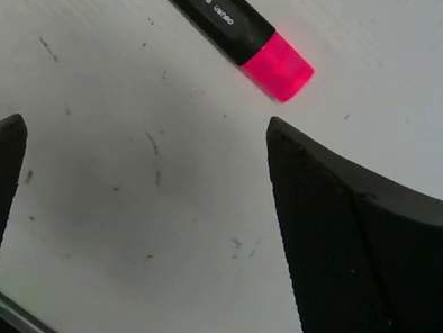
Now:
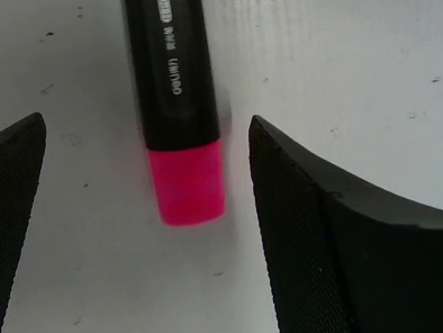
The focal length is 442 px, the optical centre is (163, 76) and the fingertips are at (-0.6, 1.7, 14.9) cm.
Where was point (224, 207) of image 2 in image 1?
[312, 68]
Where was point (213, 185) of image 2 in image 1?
[292, 60]
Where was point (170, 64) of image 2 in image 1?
[216, 10]
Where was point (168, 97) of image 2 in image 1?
[227, 27]
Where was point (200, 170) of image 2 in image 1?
[276, 56]
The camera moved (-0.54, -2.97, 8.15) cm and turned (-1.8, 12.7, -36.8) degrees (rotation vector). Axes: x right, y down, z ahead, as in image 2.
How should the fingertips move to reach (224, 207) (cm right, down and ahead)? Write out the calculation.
Match in image 1: (312, 68)
Lens distortion: small
With the camera's turn undone = (312, 68) rotated by (1.8, -12.7, 36.8) degrees = (196, 113)
Disparity in y = 113 − 207 = -94 px
Pixels from centre = 113 − 76 = 37 px
Depth = (focal length × move down − pixels from centre × move ahead) ÷ disparity = (442 × (-2.97) − 37 × 8.15) ÷ (-94) = (-1312.74 − 301.55) ÷ (-94) = -1614.29 ÷ (-94) = 17.2 cm
Right of the camera = (x − centre x) × depth ÷ focal length = (224 − 163) × 17.2 ÷ 442 = 2.4 cm
Down from the camera = (y − centre y) × depth ÷ focal length = (207 − 76) × 17.2 ÷ 442 = 5.1 cm
Offset = (right, down, depth) − fingertips = (2.4, 5.1, 17.2) − (-0.6, 1.7, 14.9) = (3.0, 3.4, 2.3) cm
Between the fingers? no
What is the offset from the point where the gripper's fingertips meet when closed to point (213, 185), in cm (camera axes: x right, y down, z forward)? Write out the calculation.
Match in image 1: (292, 60)
Lens distortion: small
With the camera's turn undone = (292, 60) rotated by (1.8, -12.7, 36.8) degrees = (186, 95)
Disparity in y = 95 − 185 = -90 px
Pixels from centre = 95 − 76 = 19 px
Depth = (focal length × move down − pixels from centre × move ahead) ÷ disparity = (442 × (-2.97) − 19 × 8.15) ÷ (-90) = (-1312.74 − 154.85) ÷ (-90) = -1467.59 ÷ (-90) = 16.3 cm
Right of the camera = (x − centre x) × depth ÷ focal length = (213 − 163) × 16.3 ÷ 442 = 1.8 cm
Down from the camera = (y − centre y) × depth ÷ focal length = (185 − 76) × 16.3 ÷ 442 = 4.0 cm
Offset = (right, down, depth) − fingertips = (1.8, 4.0, 16.3) − (-0.6, 1.7, 14.9) = (2.4, 2.3, 1.4) cm
Between the fingers? no
